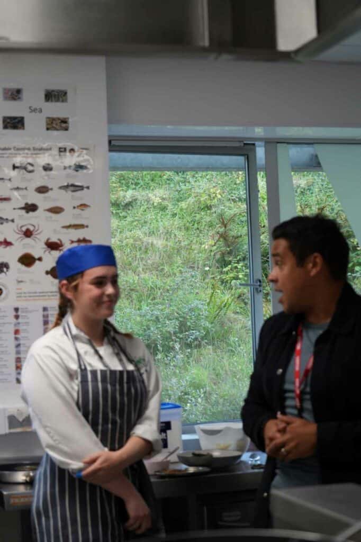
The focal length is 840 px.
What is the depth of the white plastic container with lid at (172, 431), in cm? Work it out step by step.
Opposite edges: (170, 402), (171, 461)
Real size ≈ 23.6 cm
Size in pixels = √((171 - 170)² + (461 - 402)²) = 59 px
Distance = focal length · real size / size in pixels = 840 · 23.6 / 59 = 336.0 cm
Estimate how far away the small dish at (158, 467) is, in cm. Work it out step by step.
Opposite edges: (145, 464), (169, 464)
Real size ≈ 9.2 cm
Size in pixels = 169 - 145 = 24 px
Distance = focal length · real size / size in pixels = 840 · 9.2 / 24 = 322.0 cm
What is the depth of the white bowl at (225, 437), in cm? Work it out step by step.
Opposite edges: (198, 439), (249, 439)
Real size ≈ 20.7 cm
Size in pixels = 249 - 198 = 51 px
Distance = focal length · real size / size in pixels = 840 · 20.7 / 51 = 340.9 cm
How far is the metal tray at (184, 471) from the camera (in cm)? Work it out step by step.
Opposite edges: (152, 475), (210, 470)
Real size ≈ 21.6 cm
Size in pixels = √((210 - 152)² + (475 - 470)²) = 58 px
Distance = focal length · real size / size in pixels = 840 · 21.6 / 58 = 312.8 cm
